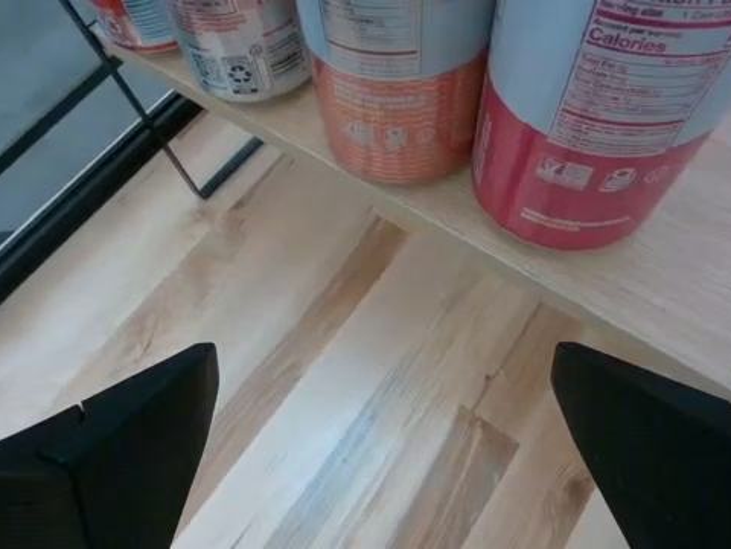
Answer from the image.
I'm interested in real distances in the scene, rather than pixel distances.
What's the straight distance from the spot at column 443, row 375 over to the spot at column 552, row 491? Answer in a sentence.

I get 8.5 cm.

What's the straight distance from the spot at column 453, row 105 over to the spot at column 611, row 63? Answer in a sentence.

I get 5.7 cm.

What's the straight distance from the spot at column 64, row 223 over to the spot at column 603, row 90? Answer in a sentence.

I get 37.0 cm.

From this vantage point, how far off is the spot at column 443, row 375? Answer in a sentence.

The camera is 30.4 cm from the spot at column 443, row 375.

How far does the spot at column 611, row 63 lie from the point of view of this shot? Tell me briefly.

Depth: 11.3 cm.

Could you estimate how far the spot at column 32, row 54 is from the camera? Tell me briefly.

Approximately 162.0 cm.

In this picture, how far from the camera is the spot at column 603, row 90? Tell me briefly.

Estimated at 12.0 cm.

